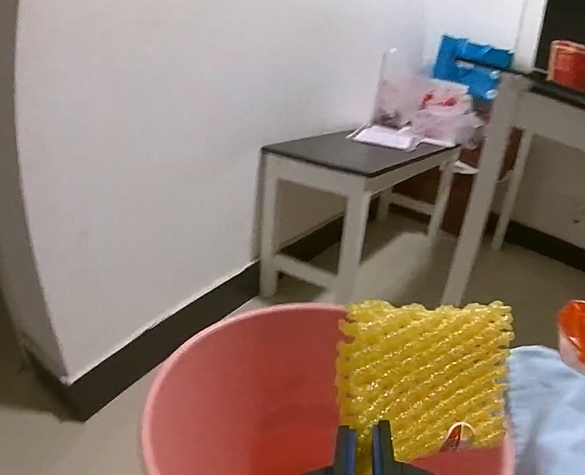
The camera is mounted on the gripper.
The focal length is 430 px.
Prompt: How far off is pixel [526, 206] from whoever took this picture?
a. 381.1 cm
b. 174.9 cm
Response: b

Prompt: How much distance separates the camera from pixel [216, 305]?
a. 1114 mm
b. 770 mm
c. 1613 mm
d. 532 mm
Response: a

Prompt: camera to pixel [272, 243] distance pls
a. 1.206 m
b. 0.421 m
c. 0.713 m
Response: a

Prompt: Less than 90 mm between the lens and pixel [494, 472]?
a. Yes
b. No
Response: b

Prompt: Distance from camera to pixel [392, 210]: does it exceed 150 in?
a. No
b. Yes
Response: a

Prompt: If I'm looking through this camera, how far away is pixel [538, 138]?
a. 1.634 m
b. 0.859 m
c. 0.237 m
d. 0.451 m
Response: a

